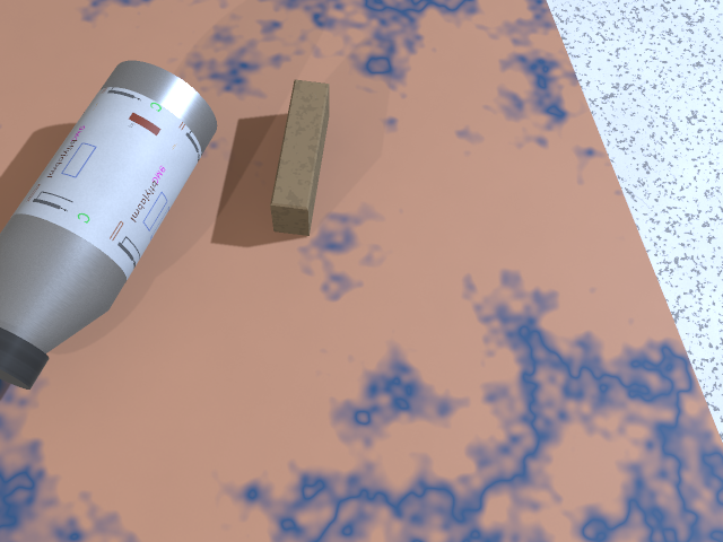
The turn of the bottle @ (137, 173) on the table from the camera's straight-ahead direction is 18 deg.
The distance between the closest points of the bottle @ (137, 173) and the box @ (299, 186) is 0.030 m.
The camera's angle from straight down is 25 deg.
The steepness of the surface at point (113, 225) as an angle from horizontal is 47 deg.
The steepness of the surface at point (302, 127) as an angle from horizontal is 0 deg.
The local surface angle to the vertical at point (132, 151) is 63 deg.
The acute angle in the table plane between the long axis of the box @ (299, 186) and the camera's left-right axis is 83 deg.
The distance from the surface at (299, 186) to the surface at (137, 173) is 0.065 m.
